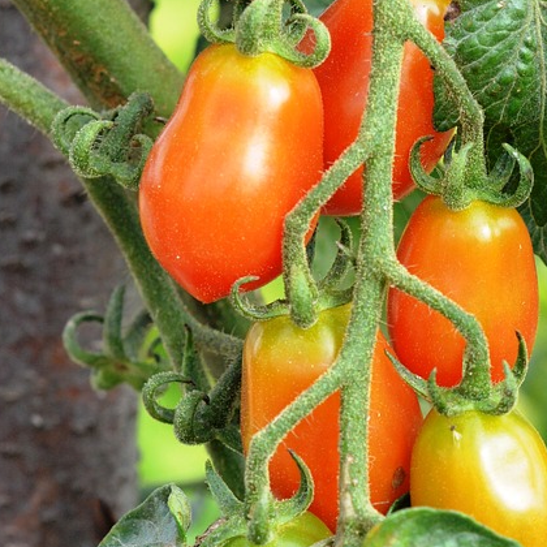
### I want to know how far the cherry tomato near (x=229, y=168) is from the camera. (in meters) No need to be exact. Number only.
0.49

### What's the z-distance of the point at (x=182, y=199) from the camera in meters? No need to be exact. Number only.
0.50

### Tell me the distance between the camera and the point at (x=481, y=265). (in meters) No need to be exact. Number only.
0.50

### Camera distance of the point at (x=212, y=116) in meters? No need to be exact. Number only.
0.50

### Work out how far the point at (x=543, y=507) is from the camera's viewpoint. (in meters) No need to be exact. Number only.
0.50

### Checking: how far is the cherry tomato near (x=229, y=168) from the point at (x=481, y=265) in meters? No need to be exact. Number only.
0.05

